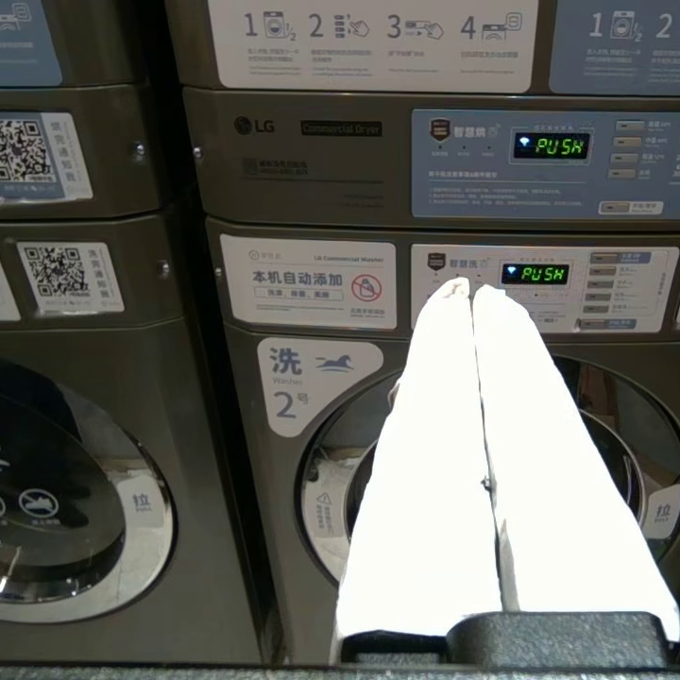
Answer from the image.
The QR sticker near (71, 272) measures 9.4 centimetres across.
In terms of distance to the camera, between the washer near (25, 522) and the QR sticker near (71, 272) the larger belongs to the washer.
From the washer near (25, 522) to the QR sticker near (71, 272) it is 46.5 centimetres.
